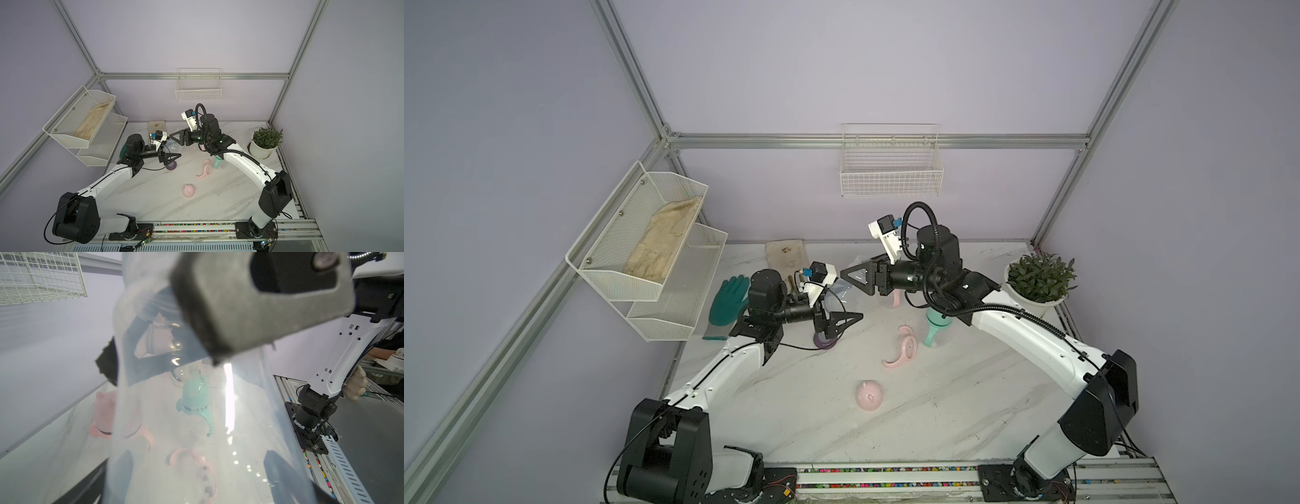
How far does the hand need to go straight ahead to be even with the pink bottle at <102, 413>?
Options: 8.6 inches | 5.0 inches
5.0 inches
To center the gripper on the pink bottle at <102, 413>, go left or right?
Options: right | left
left
